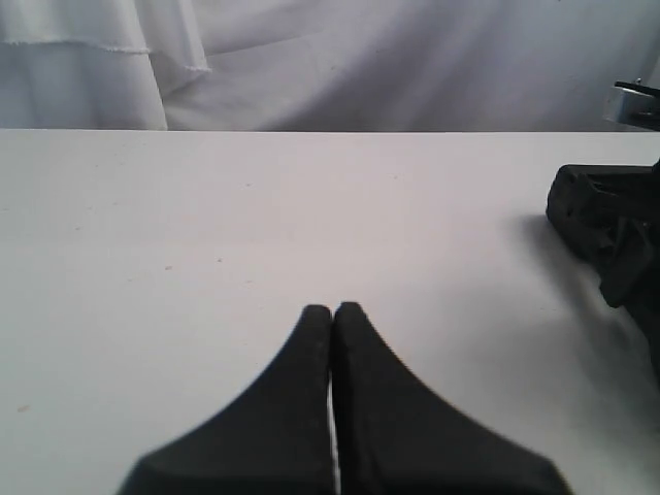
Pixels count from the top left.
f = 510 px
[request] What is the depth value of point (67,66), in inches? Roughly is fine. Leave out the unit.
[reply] 31
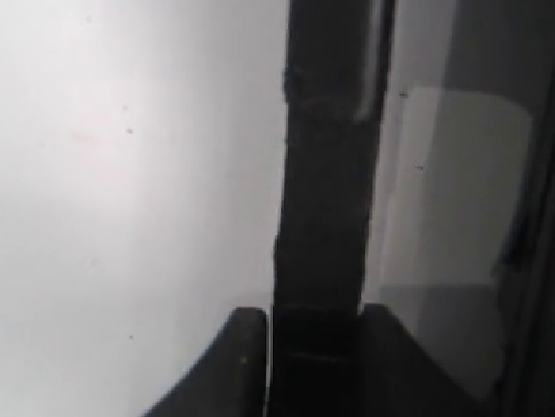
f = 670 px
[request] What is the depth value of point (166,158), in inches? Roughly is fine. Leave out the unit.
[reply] 6
